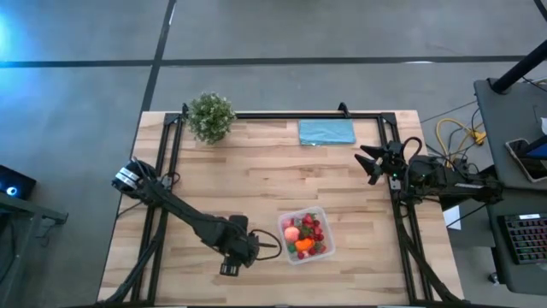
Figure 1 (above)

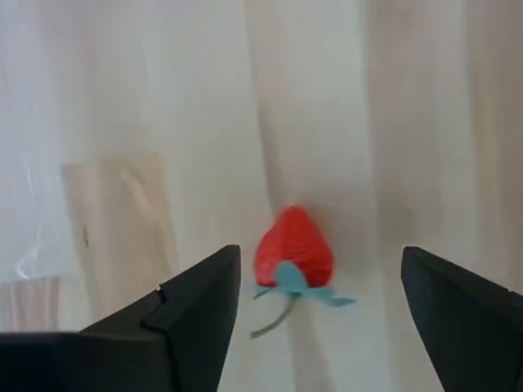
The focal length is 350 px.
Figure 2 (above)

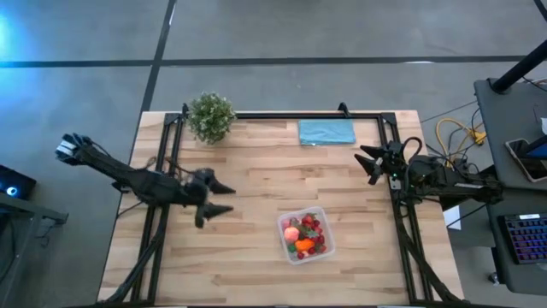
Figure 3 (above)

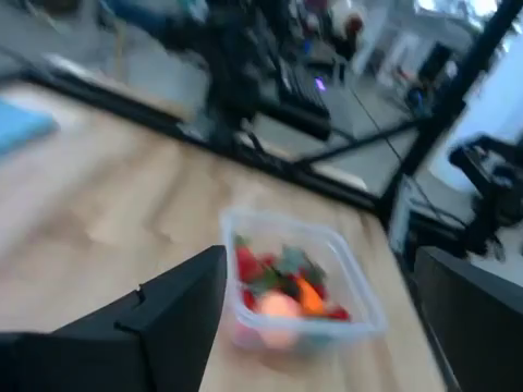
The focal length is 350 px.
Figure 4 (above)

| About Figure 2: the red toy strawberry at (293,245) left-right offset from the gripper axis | 9 millimeters left |
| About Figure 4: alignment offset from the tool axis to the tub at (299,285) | 1 millimeter left, 180 millimeters down |
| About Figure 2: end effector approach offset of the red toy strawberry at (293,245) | 27 millimeters |
